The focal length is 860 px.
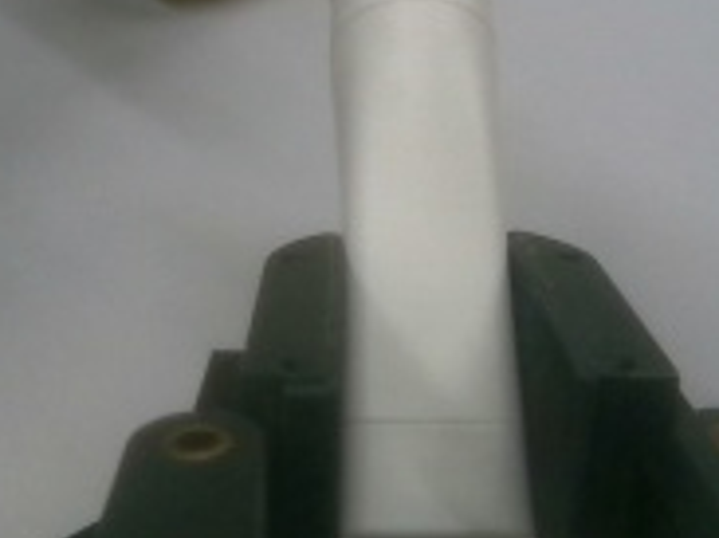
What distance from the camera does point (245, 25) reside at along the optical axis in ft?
0.80

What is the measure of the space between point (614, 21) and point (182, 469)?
8.24 inches

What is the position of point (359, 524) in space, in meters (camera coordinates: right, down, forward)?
(0.000, 0.022, 0.074)

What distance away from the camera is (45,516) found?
152 mm

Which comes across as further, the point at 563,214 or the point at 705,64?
the point at 705,64

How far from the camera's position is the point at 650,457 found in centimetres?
6.8

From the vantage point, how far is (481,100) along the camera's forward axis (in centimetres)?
9.2

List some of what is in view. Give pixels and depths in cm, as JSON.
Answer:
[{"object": "tube", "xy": [418, 198], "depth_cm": 8.5}]

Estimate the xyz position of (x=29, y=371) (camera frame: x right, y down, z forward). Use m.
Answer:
(-0.067, 0.021, 0.172)

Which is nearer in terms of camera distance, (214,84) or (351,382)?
(351,382)

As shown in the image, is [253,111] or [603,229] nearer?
[603,229]

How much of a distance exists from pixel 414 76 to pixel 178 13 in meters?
0.18

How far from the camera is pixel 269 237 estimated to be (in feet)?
0.63

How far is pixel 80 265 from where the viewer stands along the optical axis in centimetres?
18.9

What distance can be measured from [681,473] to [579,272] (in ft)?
0.08

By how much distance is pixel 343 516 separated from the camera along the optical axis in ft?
0.24

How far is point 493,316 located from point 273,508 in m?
0.03

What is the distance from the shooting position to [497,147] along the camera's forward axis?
9.1 centimetres
